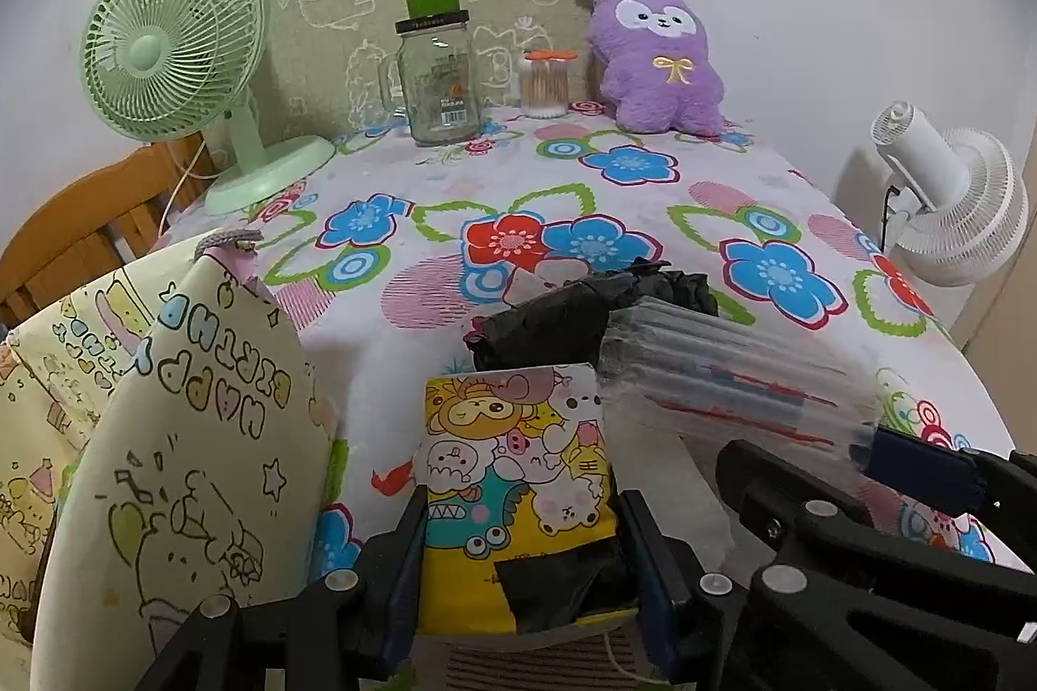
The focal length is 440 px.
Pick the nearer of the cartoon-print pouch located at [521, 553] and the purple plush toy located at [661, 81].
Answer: the cartoon-print pouch
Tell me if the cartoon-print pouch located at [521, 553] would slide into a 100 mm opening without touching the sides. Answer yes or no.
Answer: yes
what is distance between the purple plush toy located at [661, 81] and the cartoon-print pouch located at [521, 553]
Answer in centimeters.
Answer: 44.8 cm
